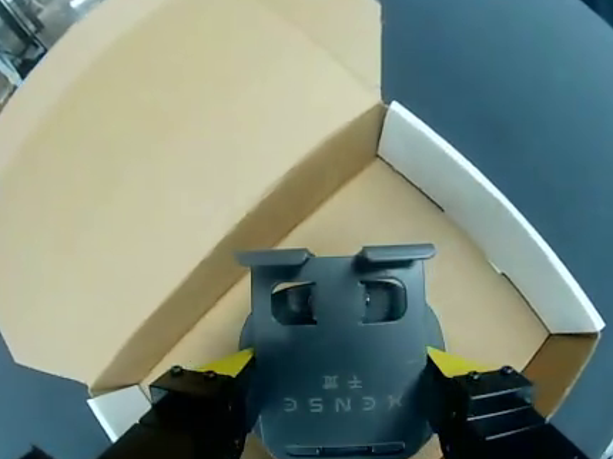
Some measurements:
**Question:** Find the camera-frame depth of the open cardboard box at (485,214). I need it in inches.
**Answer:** 4.7 inches

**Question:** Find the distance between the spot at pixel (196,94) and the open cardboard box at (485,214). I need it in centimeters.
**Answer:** 14.0 centimeters

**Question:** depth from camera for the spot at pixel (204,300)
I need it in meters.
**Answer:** 0.136 meters

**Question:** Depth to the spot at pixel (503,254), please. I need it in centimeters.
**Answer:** 12.3 centimeters

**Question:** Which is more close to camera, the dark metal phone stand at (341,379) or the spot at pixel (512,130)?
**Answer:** The dark metal phone stand at (341,379)

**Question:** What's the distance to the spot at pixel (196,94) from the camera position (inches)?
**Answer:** 4.5 inches

